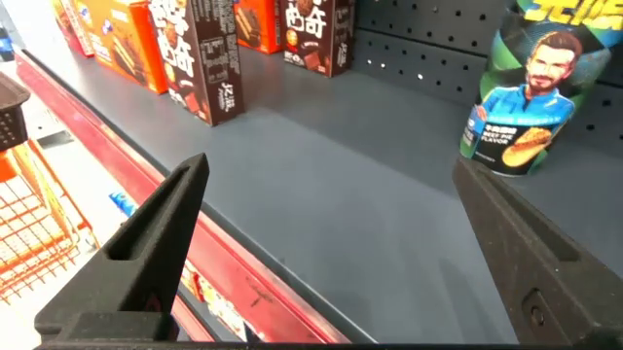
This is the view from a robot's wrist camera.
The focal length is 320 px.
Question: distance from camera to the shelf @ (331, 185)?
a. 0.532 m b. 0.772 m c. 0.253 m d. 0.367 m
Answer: c

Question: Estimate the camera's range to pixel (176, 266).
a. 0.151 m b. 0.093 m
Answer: b

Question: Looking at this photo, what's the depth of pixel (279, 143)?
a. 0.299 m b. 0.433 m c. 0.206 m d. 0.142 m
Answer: a

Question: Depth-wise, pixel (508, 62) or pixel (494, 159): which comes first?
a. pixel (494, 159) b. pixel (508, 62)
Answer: b

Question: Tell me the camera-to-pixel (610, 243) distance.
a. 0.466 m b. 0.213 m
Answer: b

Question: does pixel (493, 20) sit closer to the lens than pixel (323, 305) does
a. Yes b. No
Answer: b

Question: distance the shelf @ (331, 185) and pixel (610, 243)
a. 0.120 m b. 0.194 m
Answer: b

